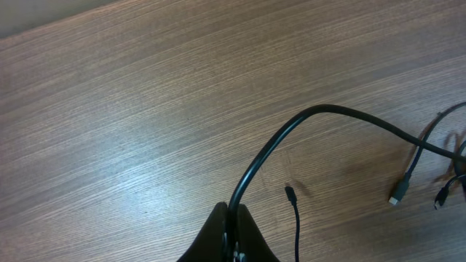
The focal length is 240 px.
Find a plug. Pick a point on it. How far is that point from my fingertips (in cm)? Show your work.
Where the fingertips would meet: at (230, 215), depth: about 9.5 cm
Plug: at (400, 189), depth: about 27.7 cm
Forward = object depth - fingertip depth = 27.7 - 9.5 = 18.2 cm
Right of the fingertips: about 19.9 cm
Down from the fingertips: about 3.5 cm
Total distance = sqrt(forward^2 + right^2 + down^2) = sqrt(18.2^2 + 19.9^2 + 3.5^2) = 27.2 cm
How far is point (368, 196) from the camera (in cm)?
28.2
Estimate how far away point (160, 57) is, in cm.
33.0
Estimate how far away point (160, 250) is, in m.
0.292
